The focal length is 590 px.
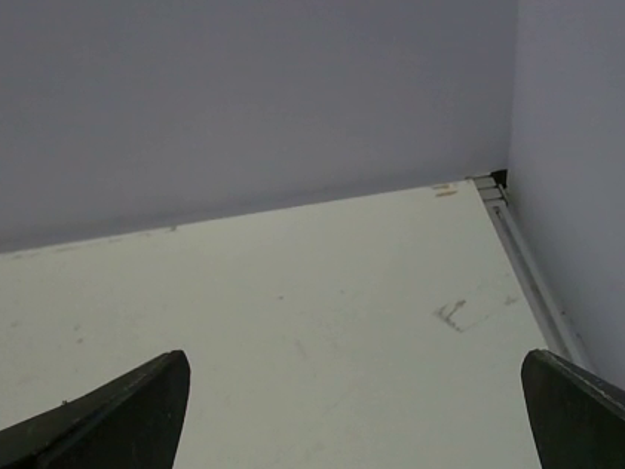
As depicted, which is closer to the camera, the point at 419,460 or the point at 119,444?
the point at 119,444

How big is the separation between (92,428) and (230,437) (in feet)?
1.688

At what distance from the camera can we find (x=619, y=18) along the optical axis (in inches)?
18.78

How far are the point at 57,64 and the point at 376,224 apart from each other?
0.446 m

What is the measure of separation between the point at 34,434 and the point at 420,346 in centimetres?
56.7

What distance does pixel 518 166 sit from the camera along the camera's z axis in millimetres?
803

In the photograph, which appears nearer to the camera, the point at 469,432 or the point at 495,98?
the point at 469,432

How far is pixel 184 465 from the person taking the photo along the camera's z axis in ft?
1.843

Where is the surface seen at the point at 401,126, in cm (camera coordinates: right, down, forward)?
(12.5, -14.9, 81.5)

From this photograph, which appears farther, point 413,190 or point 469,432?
point 413,190

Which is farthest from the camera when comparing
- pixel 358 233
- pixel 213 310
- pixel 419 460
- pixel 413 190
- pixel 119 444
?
pixel 413 190

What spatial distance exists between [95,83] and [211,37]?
15.9 cm

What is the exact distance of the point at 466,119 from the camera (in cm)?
81.2

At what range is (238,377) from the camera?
0.634 meters

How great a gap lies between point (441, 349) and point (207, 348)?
0.874 ft

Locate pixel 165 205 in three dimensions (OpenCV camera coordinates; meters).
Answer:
(-0.214, -0.041, 0.877)

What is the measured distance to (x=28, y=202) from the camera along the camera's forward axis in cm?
86.3

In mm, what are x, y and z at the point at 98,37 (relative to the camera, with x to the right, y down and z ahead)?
(-253, -233, 724)

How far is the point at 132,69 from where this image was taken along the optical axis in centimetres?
75.1

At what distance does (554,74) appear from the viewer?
0.633 m

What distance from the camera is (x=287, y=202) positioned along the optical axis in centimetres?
88.3

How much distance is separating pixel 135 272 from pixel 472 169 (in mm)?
503

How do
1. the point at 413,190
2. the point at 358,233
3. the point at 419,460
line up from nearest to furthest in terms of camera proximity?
the point at 419,460 < the point at 358,233 < the point at 413,190
